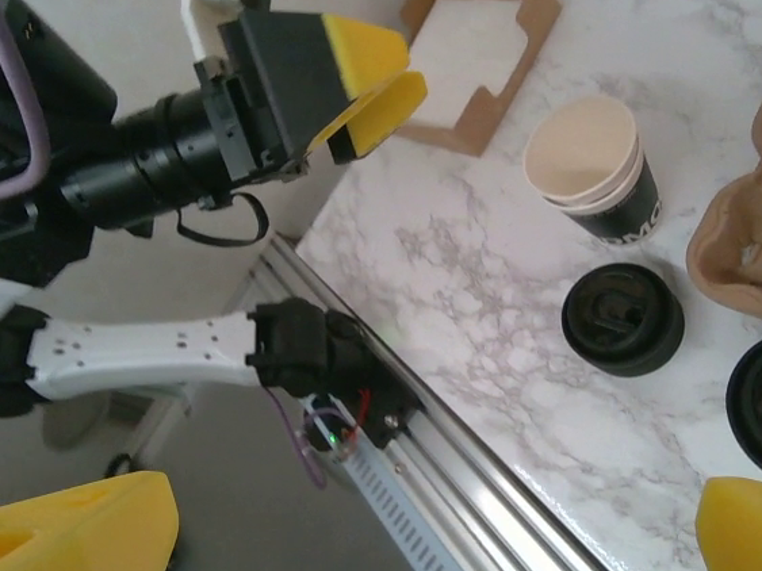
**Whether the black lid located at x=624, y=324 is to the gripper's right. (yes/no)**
Yes

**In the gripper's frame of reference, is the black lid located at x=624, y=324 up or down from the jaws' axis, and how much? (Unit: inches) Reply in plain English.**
The TCP, moving up or down in the tool frame to center on the black lid located at x=624, y=324, needs to go 4.7 inches down.

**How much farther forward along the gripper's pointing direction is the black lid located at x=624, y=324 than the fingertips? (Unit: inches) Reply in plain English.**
Depth-wise, along the approach, the black lid located at x=624, y=324 lies in front of the fingers by 11.7 inches.

